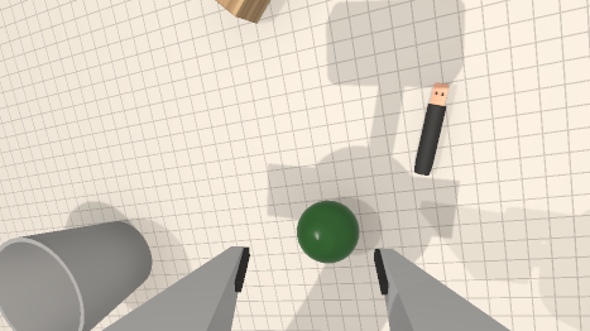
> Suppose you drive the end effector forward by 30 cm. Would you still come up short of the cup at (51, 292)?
no
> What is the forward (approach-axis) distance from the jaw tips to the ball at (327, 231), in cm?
About 8 cm along the axis.
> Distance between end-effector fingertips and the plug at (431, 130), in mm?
roughly 120 mm
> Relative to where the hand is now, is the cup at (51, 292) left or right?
I'm going with left.
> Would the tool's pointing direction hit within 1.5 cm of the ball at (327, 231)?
no
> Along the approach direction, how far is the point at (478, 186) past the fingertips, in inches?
4 in from the fingertips.
